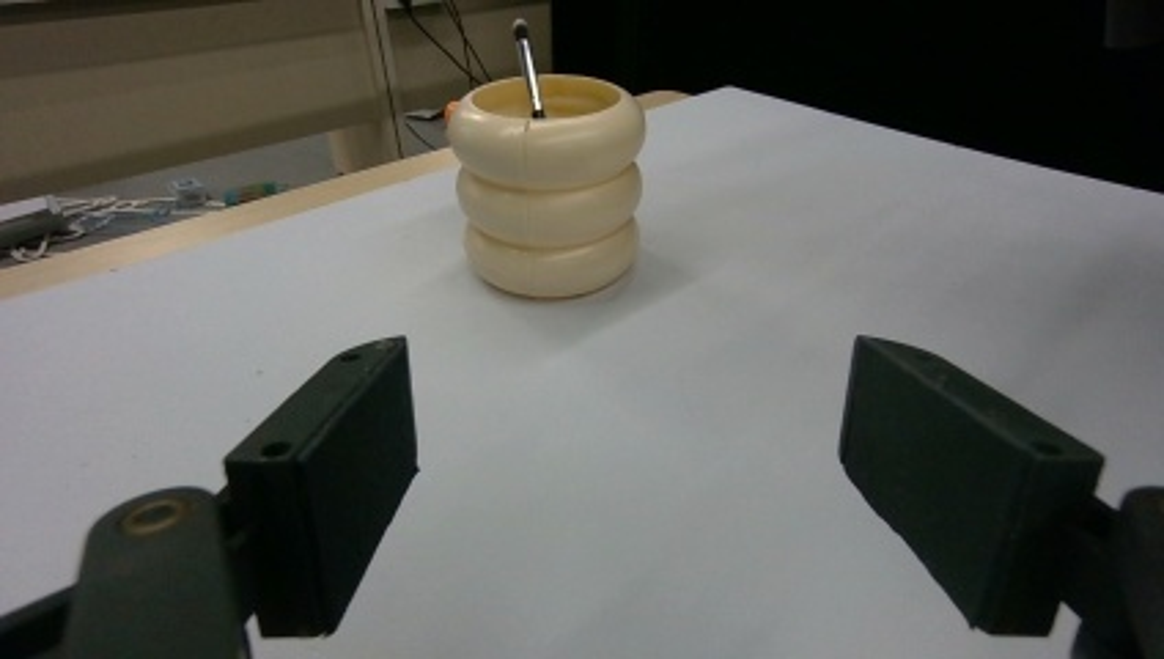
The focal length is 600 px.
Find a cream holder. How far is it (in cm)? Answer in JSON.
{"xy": [547, 179], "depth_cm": 27.9}
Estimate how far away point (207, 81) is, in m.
1.326
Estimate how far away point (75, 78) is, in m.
1.200
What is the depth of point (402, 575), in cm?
20.0
